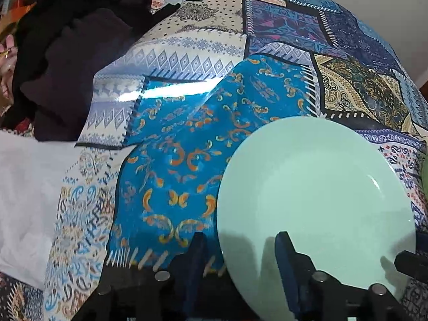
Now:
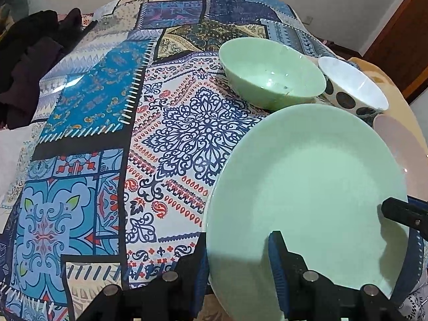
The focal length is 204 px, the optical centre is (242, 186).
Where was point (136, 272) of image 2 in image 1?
out of view
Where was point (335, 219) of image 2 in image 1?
out of view
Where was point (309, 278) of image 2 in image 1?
on the gripper
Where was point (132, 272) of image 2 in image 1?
out of view
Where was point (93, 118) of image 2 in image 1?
hidden
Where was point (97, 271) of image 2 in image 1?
out of view
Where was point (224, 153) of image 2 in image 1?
out of view
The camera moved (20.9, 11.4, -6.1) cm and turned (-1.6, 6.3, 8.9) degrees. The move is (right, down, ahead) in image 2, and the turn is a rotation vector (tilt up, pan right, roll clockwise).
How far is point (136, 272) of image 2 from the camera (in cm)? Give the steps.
Same point in image 1: out of view, so can't triangulate
Depth by eye ≈ 14.3 cm
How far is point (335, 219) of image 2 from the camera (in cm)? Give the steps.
Same point in image 1: out of view, so can't triangulate
Depth by eye ≈ 14.4 cm
